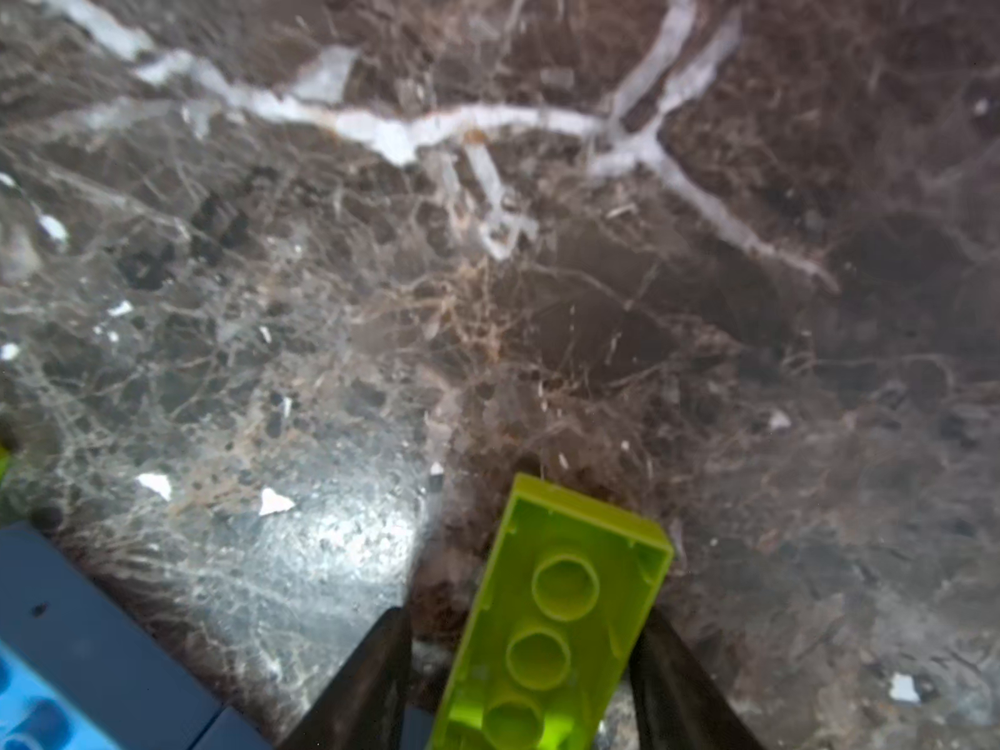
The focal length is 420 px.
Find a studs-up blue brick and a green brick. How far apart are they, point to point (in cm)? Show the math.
Studs-up blue brick: at (44, 673), depth ≈ 8.7 cm
Green brick: at (581, 558), depth ≈ 8.1 cm
Gap in the image plane ≈ 11.3 cm
Depth gap = 8.7 - 8.1 = 0.6 cm
Total distance = √(gap in the image plane² + depth gap²) = √(11.3² + 0.6²) = 11.3 cm
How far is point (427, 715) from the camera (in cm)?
10.4
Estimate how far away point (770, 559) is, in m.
0.09
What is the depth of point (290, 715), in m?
0.11
